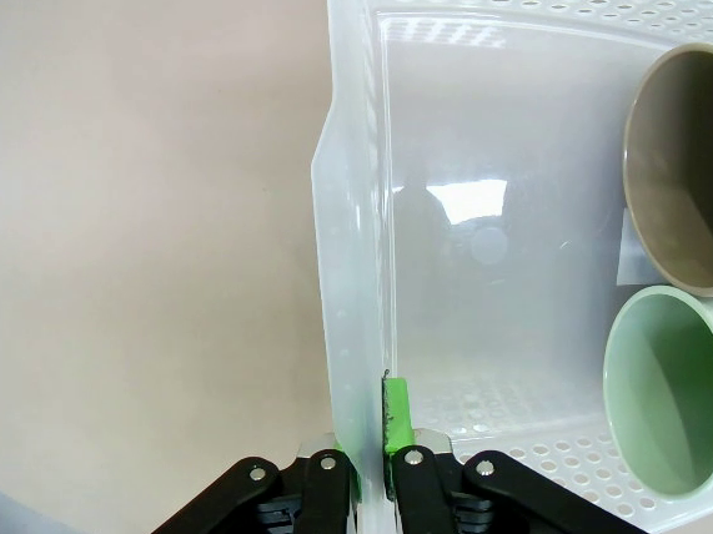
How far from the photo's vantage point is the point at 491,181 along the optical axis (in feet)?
0.652

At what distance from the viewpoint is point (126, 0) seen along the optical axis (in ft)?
0.631

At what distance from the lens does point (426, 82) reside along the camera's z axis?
189mm

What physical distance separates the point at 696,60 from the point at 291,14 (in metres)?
0.175

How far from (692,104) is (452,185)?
0.119m

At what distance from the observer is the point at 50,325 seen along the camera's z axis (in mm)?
259

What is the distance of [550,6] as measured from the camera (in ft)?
0.531

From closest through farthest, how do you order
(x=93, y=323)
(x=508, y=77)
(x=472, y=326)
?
(x=508, y=77), (x=472, y=326), (x=93, y=323)

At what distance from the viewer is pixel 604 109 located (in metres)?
0.185

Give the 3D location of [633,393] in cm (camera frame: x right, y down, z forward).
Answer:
(12.5, 5.6, 17.2)

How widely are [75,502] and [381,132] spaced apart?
40.1 cm

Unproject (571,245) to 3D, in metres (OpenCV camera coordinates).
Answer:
(0.104, -0.011, 0.204)

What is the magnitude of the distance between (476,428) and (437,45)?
0.643 ft

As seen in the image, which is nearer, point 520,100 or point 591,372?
point 520,100

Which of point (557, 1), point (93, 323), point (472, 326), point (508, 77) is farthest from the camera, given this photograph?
point (93, 323)

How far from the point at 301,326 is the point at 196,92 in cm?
13.1

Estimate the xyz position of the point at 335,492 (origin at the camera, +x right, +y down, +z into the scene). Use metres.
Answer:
(-0.005, 0.050, 0.092)

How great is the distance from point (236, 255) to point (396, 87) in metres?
0.113

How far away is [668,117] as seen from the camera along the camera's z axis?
0.159 meters

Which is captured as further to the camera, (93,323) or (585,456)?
(93,323)

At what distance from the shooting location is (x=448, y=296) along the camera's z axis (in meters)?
0.215

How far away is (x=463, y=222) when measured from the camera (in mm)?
205

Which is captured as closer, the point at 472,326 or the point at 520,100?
the point at 520,100
